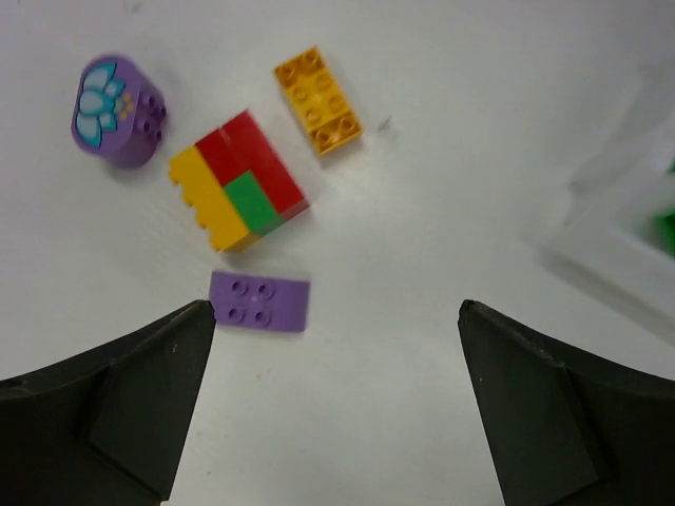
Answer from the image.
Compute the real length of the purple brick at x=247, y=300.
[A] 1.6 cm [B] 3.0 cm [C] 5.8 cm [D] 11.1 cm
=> [C] 5.8 cm
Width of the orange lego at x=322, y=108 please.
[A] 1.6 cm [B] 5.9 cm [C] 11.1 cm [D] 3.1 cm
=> [D] 3.1 cm
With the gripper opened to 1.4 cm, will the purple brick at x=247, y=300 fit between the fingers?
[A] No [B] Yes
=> [A] No
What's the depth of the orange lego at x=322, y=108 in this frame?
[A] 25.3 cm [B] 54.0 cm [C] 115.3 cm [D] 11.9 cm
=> [A] 25.3 cm
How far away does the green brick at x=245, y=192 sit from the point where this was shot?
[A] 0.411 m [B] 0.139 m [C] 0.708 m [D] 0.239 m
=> [D] 0.239 m
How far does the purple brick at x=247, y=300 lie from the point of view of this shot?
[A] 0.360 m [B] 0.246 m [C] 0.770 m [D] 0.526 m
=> [B] 0.246 m
